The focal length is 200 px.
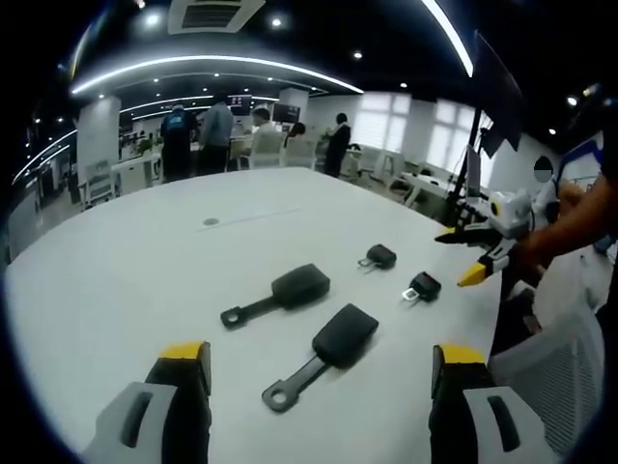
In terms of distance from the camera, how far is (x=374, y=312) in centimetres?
28.4

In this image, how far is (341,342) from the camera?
0.689 ft

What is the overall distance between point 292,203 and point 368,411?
55.5 centimetres

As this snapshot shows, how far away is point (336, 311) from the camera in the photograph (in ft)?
0.91

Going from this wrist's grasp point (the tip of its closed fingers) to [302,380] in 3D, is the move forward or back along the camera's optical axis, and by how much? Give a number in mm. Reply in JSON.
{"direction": "forward", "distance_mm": 68}

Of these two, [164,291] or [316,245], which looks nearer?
[164,291]

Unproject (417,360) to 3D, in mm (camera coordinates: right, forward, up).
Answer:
(131, 216, -147)

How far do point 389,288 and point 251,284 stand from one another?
0.752 ft

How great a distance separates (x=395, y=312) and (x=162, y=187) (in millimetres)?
884

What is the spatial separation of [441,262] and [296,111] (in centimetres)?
605.9

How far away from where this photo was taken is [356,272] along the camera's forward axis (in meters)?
0.36

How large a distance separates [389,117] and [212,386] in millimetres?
5609

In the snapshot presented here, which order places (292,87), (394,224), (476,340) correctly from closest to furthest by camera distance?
(476,340) → (394,224) → (292,87)

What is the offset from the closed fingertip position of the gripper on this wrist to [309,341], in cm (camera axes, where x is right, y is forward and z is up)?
(-1.3, 11.4, -5.5)

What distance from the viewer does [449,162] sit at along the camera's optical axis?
349.8 cm

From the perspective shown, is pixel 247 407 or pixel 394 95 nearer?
pixel 247 407

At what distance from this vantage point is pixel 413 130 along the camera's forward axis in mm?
3872

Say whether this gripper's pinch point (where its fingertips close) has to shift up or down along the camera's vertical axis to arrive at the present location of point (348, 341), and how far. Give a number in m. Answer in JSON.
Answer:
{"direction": "down", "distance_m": 0.047}

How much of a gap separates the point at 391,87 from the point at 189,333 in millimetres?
5950

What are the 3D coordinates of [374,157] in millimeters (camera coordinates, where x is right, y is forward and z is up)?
(1287, 4216, 2056)

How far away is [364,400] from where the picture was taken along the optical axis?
0.557ft

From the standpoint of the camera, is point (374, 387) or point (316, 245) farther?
point (316, 245)

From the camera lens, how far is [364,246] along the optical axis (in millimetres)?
447

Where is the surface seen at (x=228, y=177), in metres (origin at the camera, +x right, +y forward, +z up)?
(-0.392, 0.804, 0.309)

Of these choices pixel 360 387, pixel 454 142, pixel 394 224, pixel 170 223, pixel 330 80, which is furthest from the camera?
pixel 330 80

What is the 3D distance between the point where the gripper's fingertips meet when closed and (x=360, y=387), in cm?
12.4

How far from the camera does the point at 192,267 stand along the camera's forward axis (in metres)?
0.30
